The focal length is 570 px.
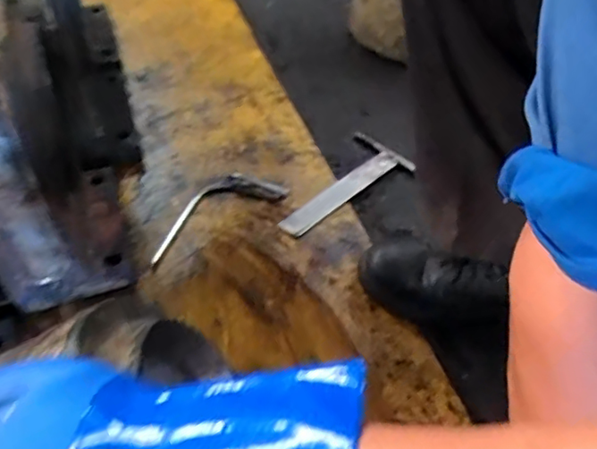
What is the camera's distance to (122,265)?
723 millimetres

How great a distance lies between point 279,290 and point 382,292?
0.13 metres

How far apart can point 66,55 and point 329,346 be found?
0.50m

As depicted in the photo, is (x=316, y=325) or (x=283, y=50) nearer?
(x=316, y=325)

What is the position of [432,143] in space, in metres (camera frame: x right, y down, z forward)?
(0.134, -0.081, 0.570)

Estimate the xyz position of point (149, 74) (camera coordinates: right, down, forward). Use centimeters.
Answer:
(-28.8, -28.9, 109.9)

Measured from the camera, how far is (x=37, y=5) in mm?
707

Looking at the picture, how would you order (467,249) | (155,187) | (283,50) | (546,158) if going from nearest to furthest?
1. (546,158)
2. (467,249)
3. (155,187)
4. (283,50)

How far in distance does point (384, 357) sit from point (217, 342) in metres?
0.20

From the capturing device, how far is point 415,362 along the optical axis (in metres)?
0.66

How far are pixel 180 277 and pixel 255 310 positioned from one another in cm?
12.8

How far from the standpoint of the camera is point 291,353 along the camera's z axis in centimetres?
67.5

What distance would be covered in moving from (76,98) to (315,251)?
15.19 inches

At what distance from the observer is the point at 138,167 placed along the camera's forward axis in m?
0.88

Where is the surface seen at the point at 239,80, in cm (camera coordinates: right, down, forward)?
(-11.0, -26.9, 106.7)

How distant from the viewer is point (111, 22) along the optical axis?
119.6cm

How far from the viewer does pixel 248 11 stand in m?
1.31

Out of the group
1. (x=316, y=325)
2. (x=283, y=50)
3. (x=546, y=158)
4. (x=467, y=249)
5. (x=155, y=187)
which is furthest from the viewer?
(x=283, y=50)

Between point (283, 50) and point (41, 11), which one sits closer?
point (41, 11)

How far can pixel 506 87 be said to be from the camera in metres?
0.50

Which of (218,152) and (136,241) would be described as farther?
(218,152)

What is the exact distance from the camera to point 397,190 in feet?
2.85

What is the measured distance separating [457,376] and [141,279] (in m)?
0.41
